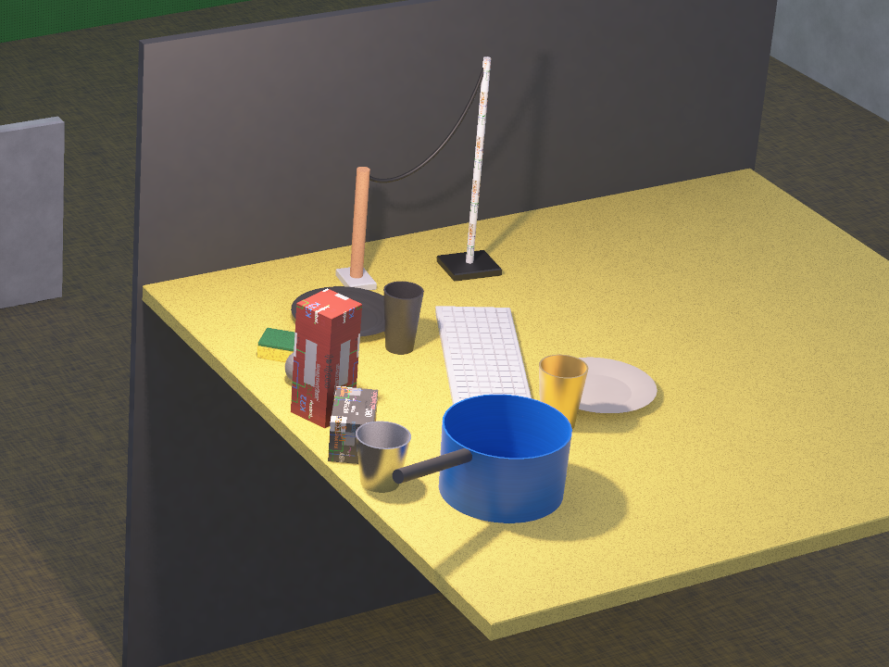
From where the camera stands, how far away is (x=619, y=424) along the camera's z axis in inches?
186.37

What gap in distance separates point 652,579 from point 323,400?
2.099ft

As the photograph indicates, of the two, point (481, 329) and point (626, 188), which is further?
point (626, 188)

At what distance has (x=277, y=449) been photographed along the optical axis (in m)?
5.365

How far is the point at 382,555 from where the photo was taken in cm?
562.0

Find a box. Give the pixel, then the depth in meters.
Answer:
(348, 420), 4.535 meters

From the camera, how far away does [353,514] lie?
553.3 centimetres

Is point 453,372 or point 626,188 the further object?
point 626,188

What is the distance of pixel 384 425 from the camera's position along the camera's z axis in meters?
4.513

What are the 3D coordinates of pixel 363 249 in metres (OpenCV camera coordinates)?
(-0.141, -0.146, 5.075)

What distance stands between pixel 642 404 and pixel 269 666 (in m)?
1.084

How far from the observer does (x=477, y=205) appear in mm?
5130

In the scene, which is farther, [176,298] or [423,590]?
[423,590]

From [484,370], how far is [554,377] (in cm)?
21.8

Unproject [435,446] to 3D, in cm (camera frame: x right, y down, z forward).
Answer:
(-1.4, 18.0, 462.6)

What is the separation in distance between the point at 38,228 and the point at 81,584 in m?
1.201

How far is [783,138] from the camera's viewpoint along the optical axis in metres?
7.850

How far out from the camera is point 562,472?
4458 millimetres
